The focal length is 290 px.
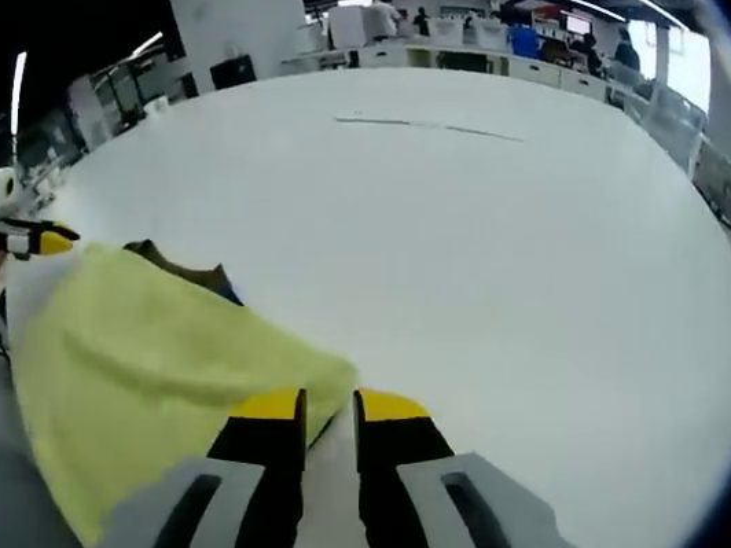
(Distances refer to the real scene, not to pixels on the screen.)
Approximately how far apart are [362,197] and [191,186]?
23.9 centimetres

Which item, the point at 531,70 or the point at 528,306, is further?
the point at 531,70

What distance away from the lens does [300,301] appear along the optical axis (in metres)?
0.179

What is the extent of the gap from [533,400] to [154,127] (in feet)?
4.074

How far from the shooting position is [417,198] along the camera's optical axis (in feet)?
0.800

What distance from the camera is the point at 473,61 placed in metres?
2.221

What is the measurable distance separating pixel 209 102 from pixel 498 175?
3.452 feet

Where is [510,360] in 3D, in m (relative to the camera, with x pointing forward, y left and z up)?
(0.138, -0.079, -0.046)

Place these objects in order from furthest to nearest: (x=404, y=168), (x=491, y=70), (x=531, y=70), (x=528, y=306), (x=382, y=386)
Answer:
(x=491, y=70), (x=531, y=70), (x=404, y=168), (x=528, y=306), (x=382, y=386)

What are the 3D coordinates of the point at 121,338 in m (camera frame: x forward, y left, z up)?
(0.160, 0.182, -0.052)

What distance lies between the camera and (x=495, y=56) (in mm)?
1521

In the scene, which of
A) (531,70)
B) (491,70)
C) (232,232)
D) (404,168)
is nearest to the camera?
(232,232)

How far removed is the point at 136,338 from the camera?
160mm

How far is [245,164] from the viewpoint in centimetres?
33.9

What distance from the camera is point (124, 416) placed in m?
0.118

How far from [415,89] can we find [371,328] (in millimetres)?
572

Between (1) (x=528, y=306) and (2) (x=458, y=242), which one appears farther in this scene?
(2) (x=458, y=242)

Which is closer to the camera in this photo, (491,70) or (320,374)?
(320,374)

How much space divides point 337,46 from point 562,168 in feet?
7.765

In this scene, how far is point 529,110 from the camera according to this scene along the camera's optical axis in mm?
423

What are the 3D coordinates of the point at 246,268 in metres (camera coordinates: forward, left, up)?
(0.204, 0.088, 0.004)

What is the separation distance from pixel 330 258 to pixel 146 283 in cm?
16.3

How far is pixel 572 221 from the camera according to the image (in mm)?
208
